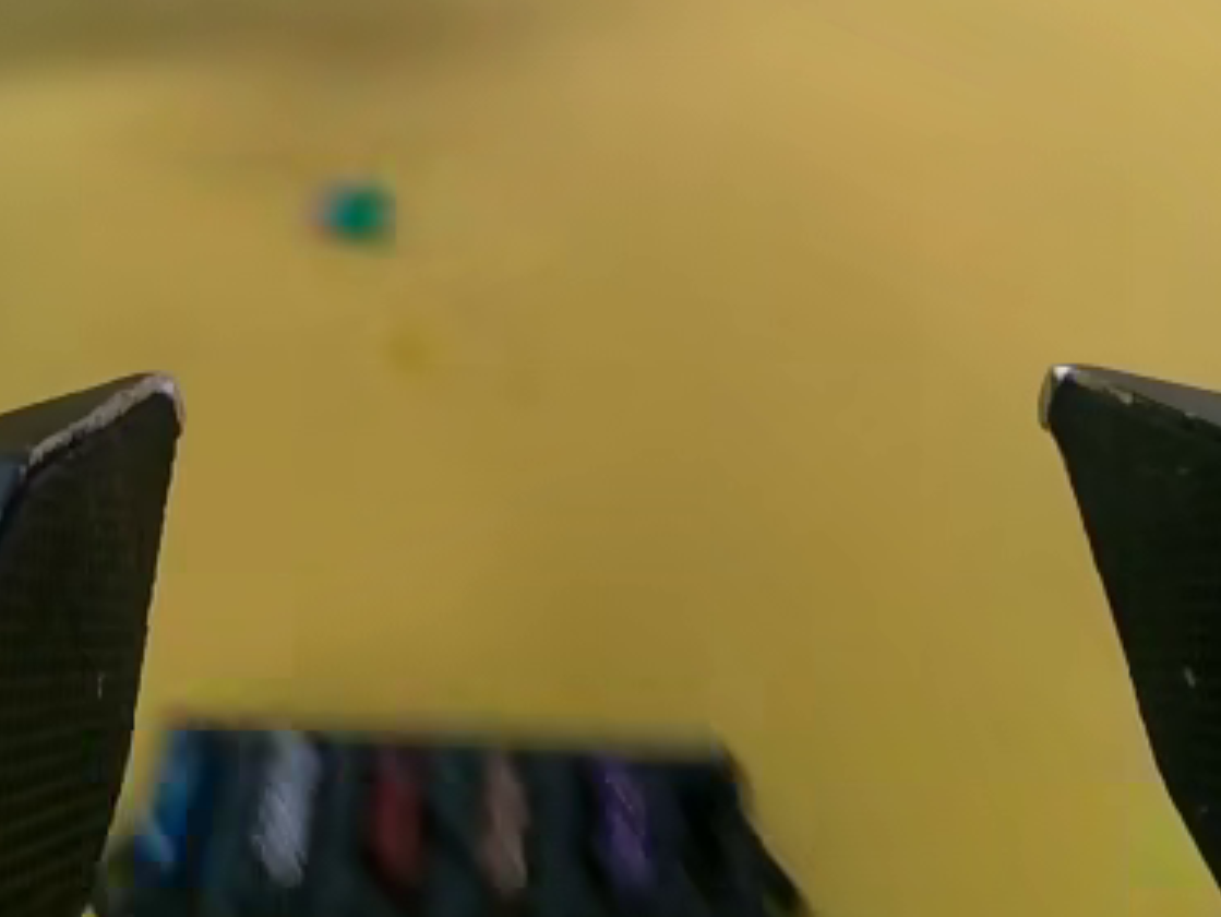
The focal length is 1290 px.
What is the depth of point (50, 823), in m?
0.07
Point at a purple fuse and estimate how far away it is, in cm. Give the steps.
Position in the image: (620, 800)
Opposite edges: (620, 760), (626, 891)
Span in the image = √((626 − 620)² + (891 − 760)²) = 131 px
Physical span ≈ 1.9 cm
Depth = focal length × physical span / span in the image = 1290 × 1.9 / 131 = 18.7 cm
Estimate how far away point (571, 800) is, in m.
0.20
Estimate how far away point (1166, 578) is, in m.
0.09
